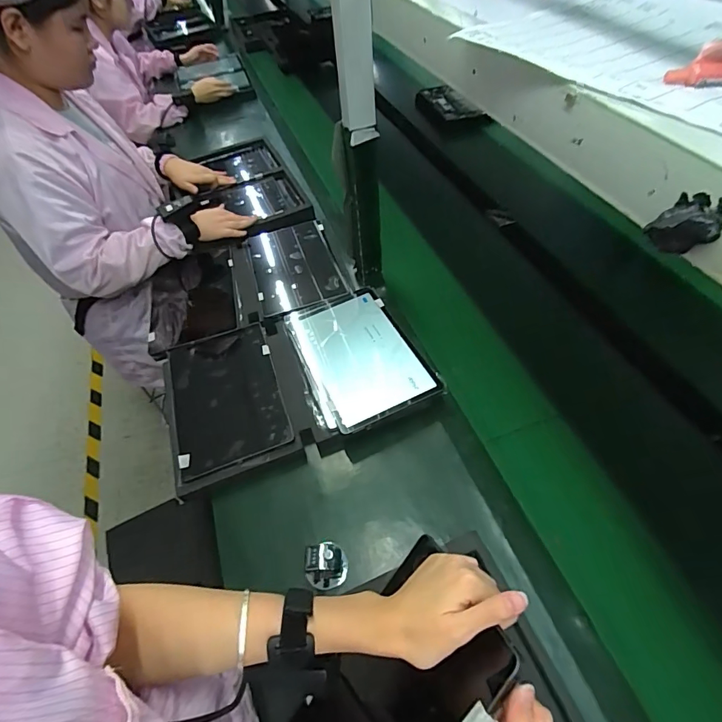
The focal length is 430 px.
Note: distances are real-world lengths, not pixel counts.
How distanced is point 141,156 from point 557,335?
1065 millimetres

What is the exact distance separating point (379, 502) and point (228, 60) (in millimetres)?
2006

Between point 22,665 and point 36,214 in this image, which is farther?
point 36,214

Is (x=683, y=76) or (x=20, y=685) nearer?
(x=20, y=685)

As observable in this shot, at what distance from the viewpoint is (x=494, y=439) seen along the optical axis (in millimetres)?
647

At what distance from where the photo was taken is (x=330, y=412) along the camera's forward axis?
0.647m

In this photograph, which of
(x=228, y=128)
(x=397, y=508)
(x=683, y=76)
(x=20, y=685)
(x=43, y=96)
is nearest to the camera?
(x=20, y=685)

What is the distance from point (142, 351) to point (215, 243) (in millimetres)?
355

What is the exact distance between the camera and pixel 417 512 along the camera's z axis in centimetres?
59.0

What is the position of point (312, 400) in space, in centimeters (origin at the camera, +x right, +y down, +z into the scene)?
(-7.4, 6.0, 66.9)

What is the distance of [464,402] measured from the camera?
686mm

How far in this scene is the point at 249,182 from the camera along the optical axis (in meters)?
1.146

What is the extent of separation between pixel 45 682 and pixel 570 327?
2.674ft

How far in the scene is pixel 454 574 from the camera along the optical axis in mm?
345

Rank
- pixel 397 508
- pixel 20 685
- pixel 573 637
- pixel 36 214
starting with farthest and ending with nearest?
pixel 36 214 > pixel 397 508 > pixel 573 637 > pixel 20 685

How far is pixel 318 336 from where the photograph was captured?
2.414ft

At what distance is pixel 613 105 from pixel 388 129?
4.006 ft

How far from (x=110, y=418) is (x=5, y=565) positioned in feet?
5.326

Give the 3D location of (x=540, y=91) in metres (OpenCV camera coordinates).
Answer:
(0.128, -0.192, 0.309)

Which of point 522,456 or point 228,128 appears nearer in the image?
point 522,456

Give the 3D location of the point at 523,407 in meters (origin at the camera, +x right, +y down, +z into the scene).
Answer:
(0.262, 0.075, 0.700)

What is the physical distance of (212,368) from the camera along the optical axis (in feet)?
2.416

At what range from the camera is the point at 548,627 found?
493 mm
